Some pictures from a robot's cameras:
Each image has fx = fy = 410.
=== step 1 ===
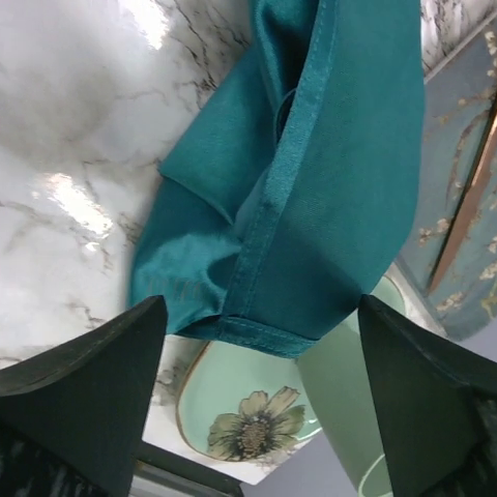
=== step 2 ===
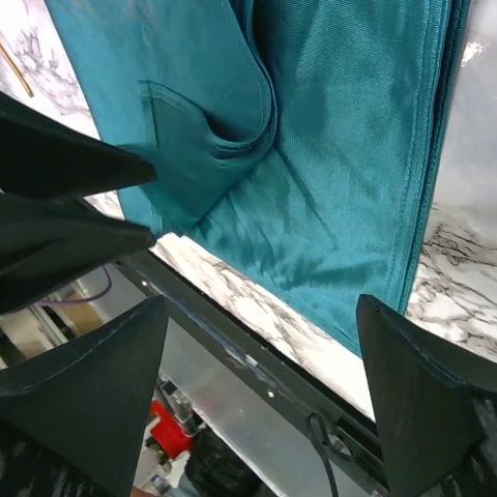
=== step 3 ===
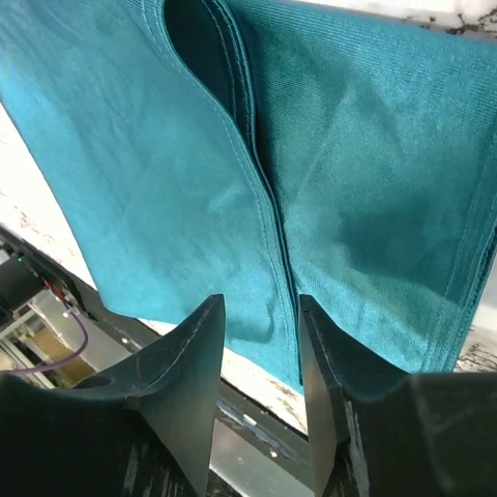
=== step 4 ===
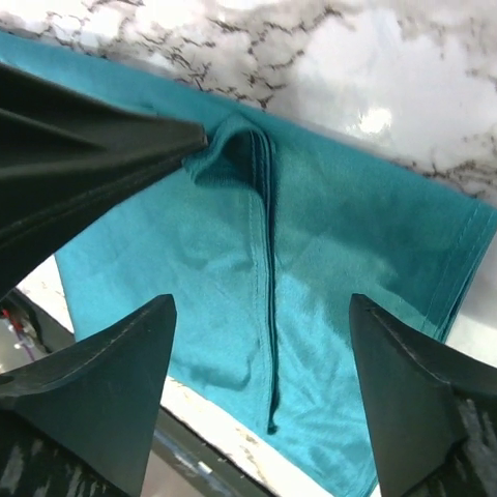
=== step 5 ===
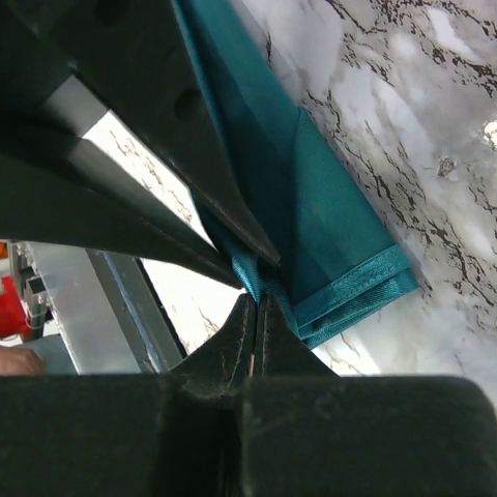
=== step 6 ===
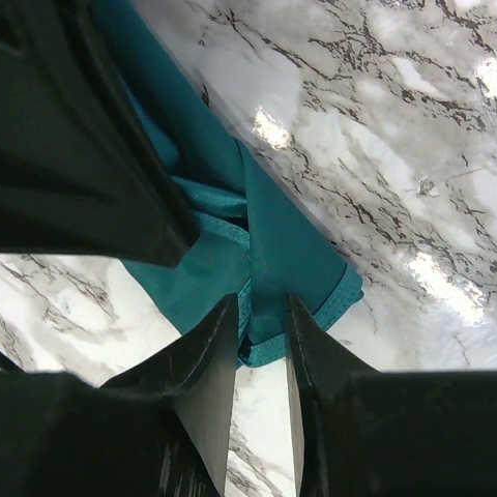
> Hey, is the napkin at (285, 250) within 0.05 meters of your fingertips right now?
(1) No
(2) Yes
(2)
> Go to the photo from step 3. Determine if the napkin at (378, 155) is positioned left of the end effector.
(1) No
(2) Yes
(1)
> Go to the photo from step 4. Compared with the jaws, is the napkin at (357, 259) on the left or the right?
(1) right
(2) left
(1)
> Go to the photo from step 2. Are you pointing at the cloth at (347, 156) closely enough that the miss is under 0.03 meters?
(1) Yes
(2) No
(2)
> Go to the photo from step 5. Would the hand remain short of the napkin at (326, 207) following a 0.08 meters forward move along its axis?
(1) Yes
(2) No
(2)
